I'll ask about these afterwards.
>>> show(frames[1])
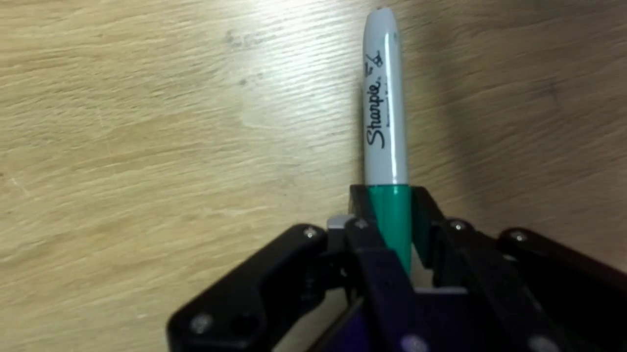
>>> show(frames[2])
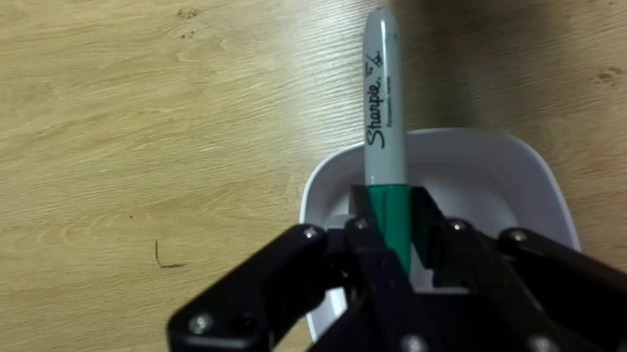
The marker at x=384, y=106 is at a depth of 171 mm.
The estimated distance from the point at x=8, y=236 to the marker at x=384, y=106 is 423 mm.
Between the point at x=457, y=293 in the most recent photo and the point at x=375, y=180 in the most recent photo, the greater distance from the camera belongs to the point at x=375, y=180 in the most recent photo.
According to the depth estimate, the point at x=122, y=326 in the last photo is 335 mm from the camera.
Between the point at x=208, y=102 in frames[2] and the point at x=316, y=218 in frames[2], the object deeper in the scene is the point at x=208, y=102 in frames[2].
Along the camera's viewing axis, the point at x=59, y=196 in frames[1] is 231 mm out.
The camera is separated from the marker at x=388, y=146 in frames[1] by 166 mm.
